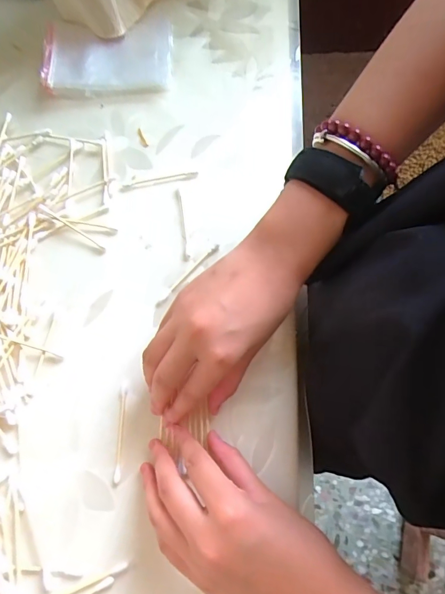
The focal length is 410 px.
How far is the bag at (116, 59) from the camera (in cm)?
40.2
